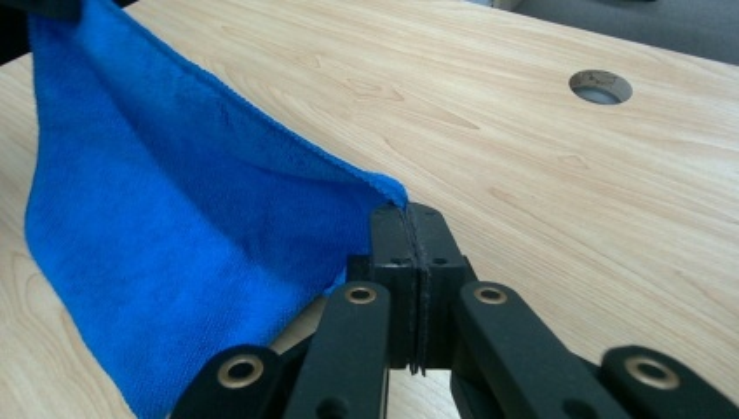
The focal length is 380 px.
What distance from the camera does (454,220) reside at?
9.94 inches

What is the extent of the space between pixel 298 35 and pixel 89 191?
25.9 cm

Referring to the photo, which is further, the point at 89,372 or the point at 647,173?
the point at 647,173

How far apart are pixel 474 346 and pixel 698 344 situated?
0.209 metres

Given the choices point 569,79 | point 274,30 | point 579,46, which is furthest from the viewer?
point 274,30

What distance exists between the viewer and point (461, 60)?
36.2cm

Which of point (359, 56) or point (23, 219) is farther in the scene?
point (359, 56)

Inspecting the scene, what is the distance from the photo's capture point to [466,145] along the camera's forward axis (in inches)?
11.54

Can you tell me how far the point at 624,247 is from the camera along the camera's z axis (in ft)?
0.759

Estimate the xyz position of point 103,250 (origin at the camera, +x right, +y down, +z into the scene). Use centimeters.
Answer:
(-17.7, 2.8, 25.1)

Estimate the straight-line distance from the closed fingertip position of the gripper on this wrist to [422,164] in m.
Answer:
0.180

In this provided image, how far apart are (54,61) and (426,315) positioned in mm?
288

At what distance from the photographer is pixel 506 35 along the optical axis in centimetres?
38.3

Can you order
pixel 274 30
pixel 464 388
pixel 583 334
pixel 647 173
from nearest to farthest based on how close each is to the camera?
pixel 464 388, pixel 583 334, pixel 647 173, pixel 274 30

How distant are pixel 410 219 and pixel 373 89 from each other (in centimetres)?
26.3

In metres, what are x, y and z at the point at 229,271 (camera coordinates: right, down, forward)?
(-0.086, 0.038, 0.233)

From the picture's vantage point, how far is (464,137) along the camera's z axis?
0.299 m

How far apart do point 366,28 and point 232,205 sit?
271 mm

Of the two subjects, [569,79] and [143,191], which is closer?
[143,191]

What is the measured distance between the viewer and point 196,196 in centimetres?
25.5

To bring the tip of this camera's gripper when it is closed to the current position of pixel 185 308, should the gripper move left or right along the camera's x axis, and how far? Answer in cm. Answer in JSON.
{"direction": "left", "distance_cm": 11.8}

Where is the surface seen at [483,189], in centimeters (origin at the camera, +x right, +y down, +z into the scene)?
(8.1, -1.4, 26.6)

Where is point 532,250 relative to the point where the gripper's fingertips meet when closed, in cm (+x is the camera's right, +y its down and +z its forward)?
(9.3, 1.9, 12.2)

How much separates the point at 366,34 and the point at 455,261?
0.381 metres

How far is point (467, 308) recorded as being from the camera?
6.6cm

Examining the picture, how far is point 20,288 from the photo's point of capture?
0.246 m

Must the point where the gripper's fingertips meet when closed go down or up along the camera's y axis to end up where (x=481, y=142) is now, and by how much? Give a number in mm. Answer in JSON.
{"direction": "up", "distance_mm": 58}
